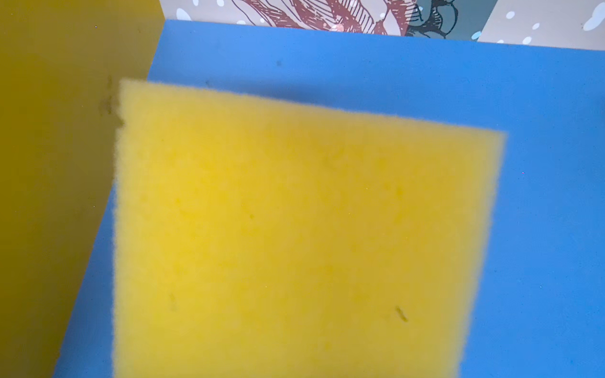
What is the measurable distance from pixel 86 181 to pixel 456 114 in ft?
0.547

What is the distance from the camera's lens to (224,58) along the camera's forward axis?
171 mm

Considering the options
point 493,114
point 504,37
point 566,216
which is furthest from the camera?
point 504,37

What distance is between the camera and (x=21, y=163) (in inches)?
3.38

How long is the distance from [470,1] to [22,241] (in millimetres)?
464

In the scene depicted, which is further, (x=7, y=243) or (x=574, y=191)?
(x=574, y=191)

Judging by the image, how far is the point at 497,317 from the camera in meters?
0.125

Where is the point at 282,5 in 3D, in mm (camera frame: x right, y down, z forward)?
(-26, -206, 403)

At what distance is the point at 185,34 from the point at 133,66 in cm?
4.3

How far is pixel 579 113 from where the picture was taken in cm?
17.2

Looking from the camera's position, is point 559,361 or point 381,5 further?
point 381,5

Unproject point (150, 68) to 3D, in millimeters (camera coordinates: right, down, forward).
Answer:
(-80, -59, 165)

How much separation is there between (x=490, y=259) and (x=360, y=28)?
35.8 cm

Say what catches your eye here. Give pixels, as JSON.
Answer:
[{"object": "yellow sponge", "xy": [299, 254]}]

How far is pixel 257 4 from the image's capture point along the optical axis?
1.320ft

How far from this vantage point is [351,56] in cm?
17.9

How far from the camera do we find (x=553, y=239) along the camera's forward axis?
141 millimetres

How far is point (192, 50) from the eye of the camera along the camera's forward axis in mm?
173
